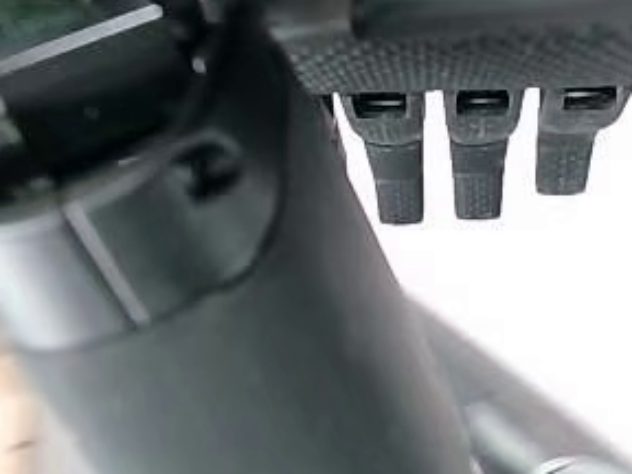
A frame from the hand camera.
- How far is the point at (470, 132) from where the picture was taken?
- 14.1 cm
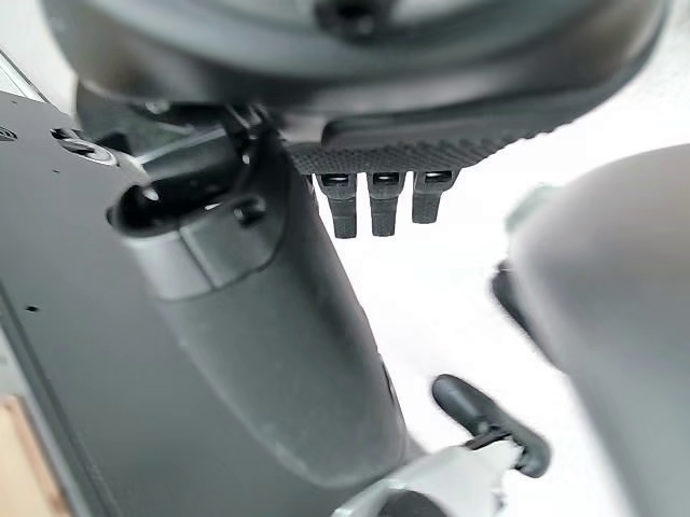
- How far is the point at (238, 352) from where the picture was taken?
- 6.5 cm
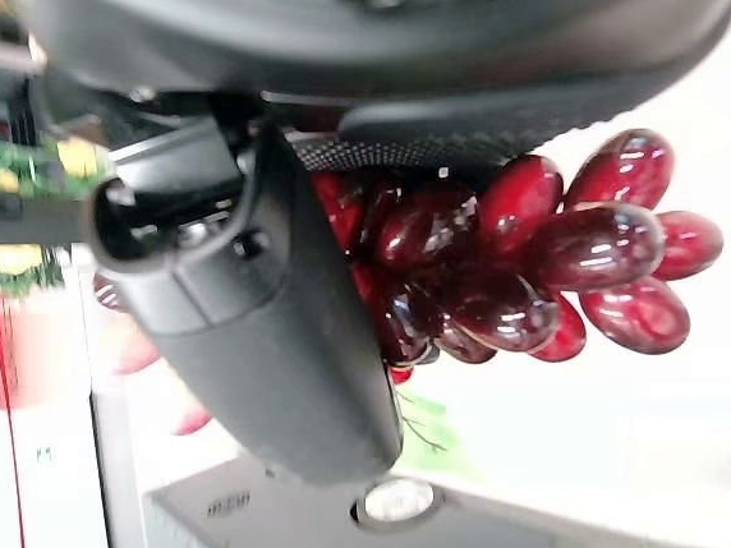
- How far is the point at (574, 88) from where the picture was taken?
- 5.4 cm
